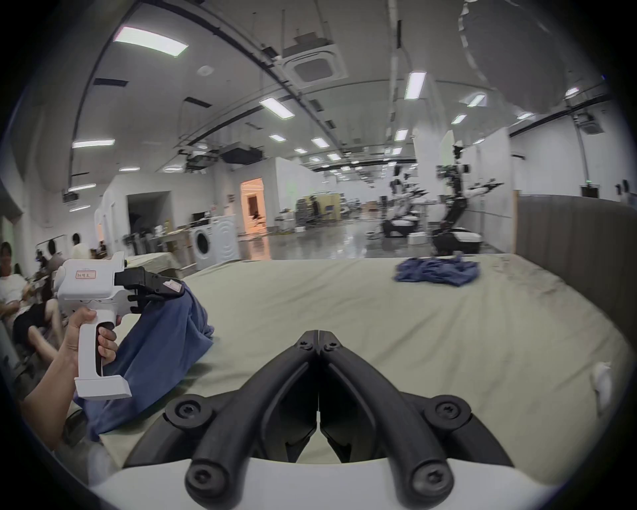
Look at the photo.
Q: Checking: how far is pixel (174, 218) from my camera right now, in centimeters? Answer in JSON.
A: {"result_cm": 528.3}
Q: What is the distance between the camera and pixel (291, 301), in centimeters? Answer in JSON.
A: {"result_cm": 60.2}
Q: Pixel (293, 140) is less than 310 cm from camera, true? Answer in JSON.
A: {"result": false}
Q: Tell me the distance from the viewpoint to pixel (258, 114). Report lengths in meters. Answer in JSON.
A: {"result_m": 4.870}
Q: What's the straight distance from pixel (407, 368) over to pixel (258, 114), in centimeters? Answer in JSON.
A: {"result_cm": 697.4}
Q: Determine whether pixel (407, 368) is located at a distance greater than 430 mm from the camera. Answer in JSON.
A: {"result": false}
